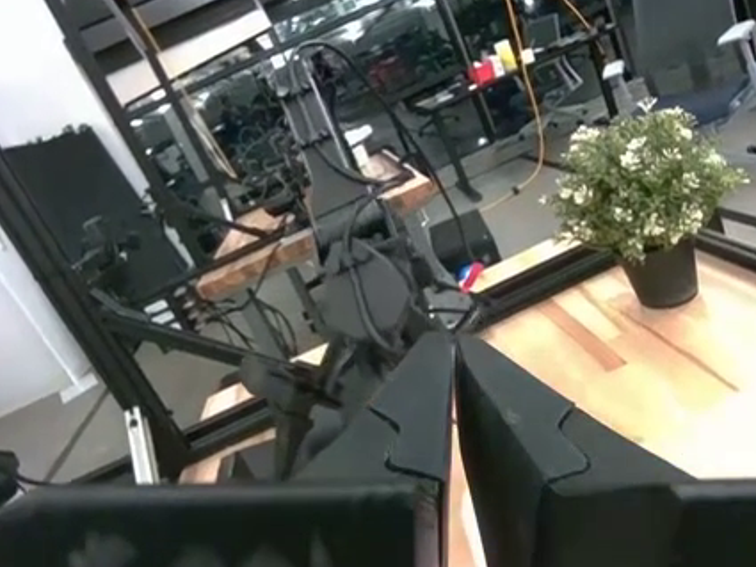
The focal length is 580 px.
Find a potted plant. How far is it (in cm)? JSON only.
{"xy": [648, 180], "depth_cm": 56.9}
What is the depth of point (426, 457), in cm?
6.3
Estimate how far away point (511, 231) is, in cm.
347.2
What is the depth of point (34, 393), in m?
3.82
